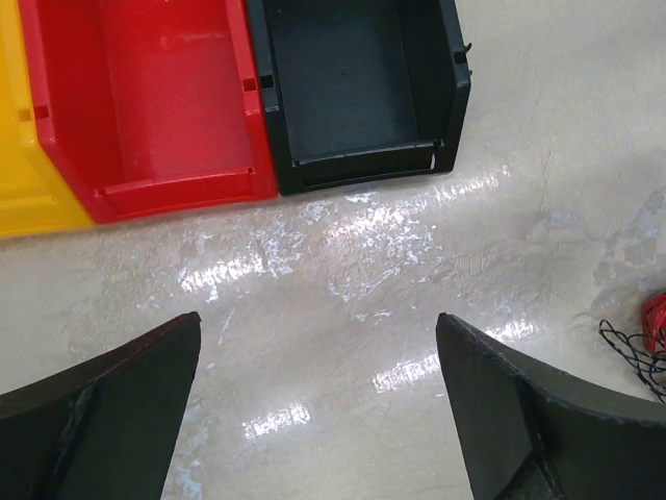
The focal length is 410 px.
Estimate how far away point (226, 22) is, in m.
0.302
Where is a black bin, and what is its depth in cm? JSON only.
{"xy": [366, 83], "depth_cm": 30.8}
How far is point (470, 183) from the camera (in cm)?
31.2
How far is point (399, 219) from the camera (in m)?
0.307
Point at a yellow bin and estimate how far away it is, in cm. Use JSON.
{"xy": [37, 203], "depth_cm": 24.4}
